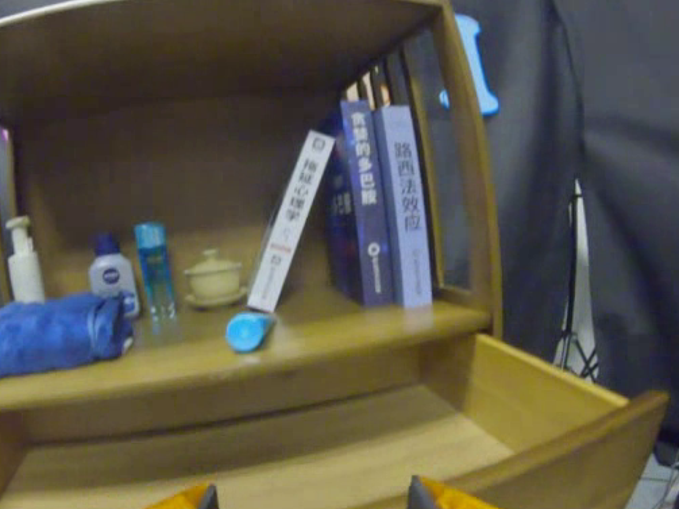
Input: Would you say the pulled-out drawer at (305, 462) sits under 20 cm away from the camera?
Output: No
Input: When you look at this picture and think about how far things are from the camera, which would you say is nearer, the spot at (307, 85) or the countertop at (195, 363)?
Output: The countertop at (195, 363)
Input: The rolled blue towel at (41, 335) — depth (centimeters)?
Output: 32.2 cm
Input: How far into the scene is the spot at (297, 168), counting from the camera (centimeters)?
Output: 51.3 cm
Input: Which sits closer to the camera, the spot at (236, 203) or the spot at (373, 170), in this frame?
Output: The spot at (373, 170)
Input: Tell me the distance from the viewpoint to the spot at (597, 339). I need it in centimeters.
Output: 102.2 cm
Input: What is the depth value of the spot at (54, 416) (centimeters)?
Output: 38.3 cm
Input: Depth of the spot at (635, 428) from the viewer (centimeters)?
Output: 19.8 cm
